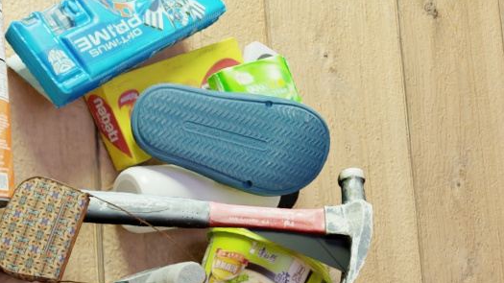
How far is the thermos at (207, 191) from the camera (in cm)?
96.9
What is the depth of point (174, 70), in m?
0.949
